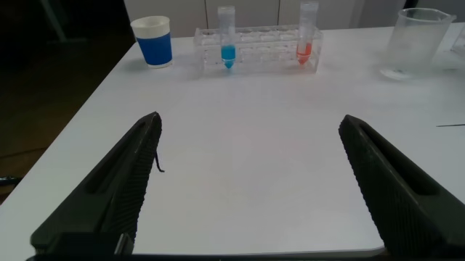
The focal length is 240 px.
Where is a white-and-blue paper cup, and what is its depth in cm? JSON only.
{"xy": [150, 26], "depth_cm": 44.9}
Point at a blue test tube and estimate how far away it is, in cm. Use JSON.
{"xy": [227, 11], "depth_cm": 41.3}
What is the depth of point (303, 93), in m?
0.411
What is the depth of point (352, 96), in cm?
39.6
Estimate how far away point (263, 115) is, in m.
0.368
